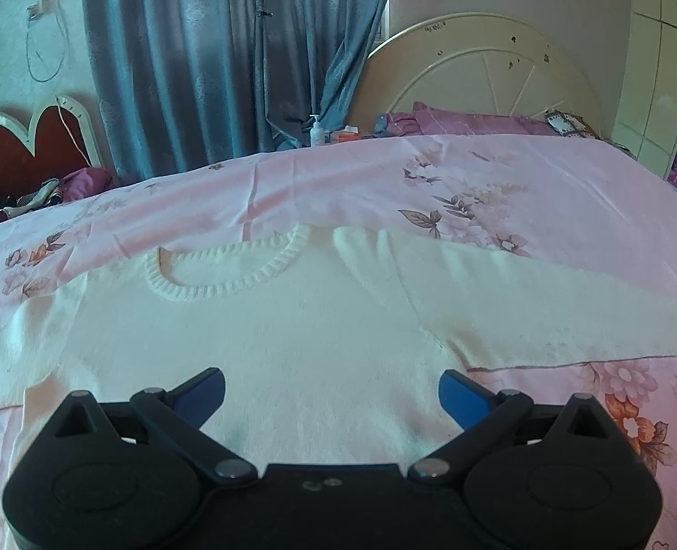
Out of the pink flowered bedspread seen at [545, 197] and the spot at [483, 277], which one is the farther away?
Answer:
pink flowered bedspread seen at [545, 197]
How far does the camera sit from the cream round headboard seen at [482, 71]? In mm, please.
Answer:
1425
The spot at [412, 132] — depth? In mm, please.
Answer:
1450
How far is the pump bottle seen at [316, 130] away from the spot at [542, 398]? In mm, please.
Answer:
1397
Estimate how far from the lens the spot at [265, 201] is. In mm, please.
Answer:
401
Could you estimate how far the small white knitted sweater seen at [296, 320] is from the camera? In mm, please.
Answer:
263
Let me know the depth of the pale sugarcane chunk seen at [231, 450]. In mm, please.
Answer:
Not found.
